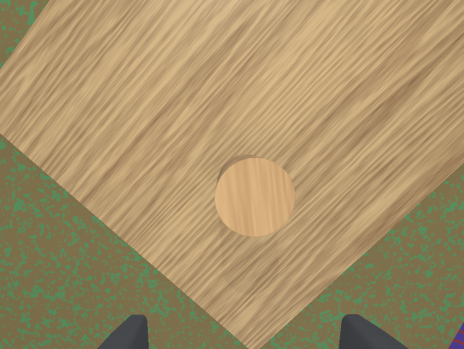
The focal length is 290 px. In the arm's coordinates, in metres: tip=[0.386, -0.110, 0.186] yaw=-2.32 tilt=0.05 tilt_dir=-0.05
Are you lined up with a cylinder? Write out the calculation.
Cylinder: at (254, 195)
Going straight down, the gripper lands at: (232, 225)
Error right in the picture ≈ 0.009 m
Error up in the picture ≈ 0.036 m
Picture right, in the arm's axes = (cos(yaw), sin(yaw)) = (cos(-2.32), sin(-2.32)) = (-0.681, -0.732)
Picture up, in the arm's axes = (-sin(yaw), cos(yaw)) = (0.732, -0.681)
Move = error right × picture right + error up × picture up = 0.009 × (-0.681, -0.732) + 0.036 × (0.732, -0.681) = (0.020, -0.031) m
New position = tip + move = (0.386, -0.110) + (0.020, -0.031) = (0.406, -0.141) m
Length of the move = √(0.020² + (-0.031)²) = 0.037 m
Lined up (within 0.02 m)? 0.037 ≥ 0.02, so no
